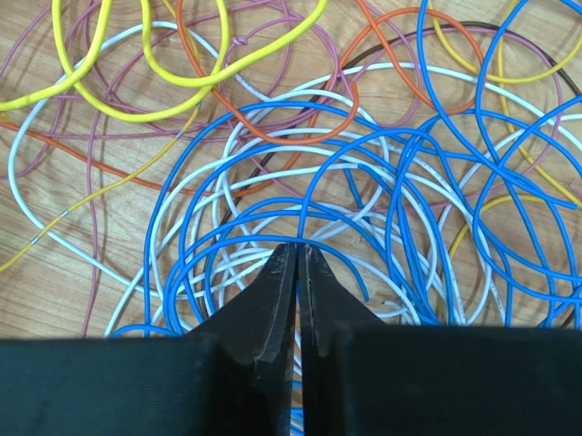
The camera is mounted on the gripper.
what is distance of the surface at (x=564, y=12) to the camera 171 millimeters
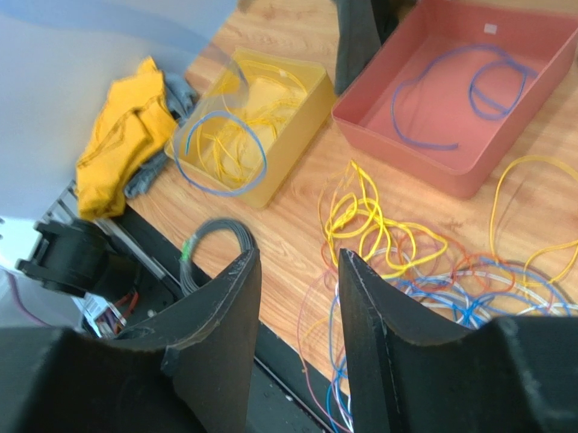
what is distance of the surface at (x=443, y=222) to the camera 408 millimeters
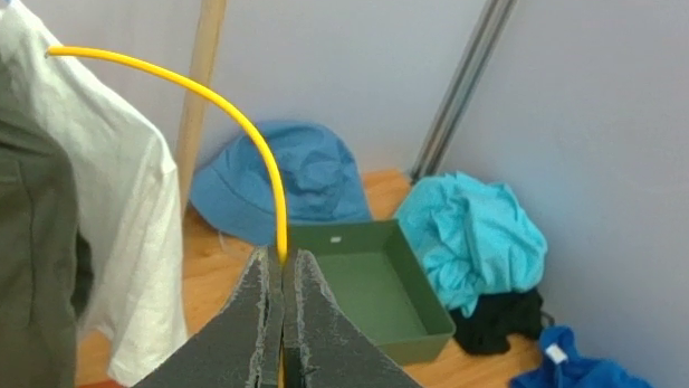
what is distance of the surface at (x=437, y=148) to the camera 1227 millimeters
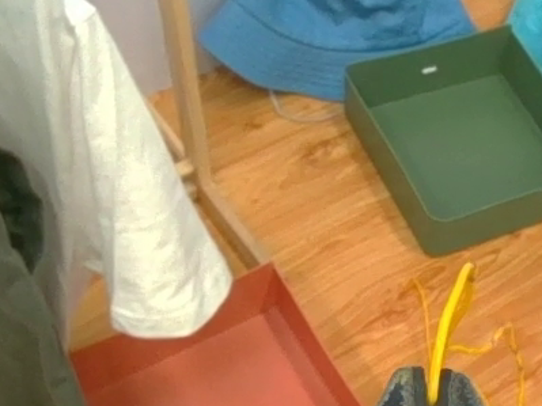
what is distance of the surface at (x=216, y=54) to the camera 855 millimeters
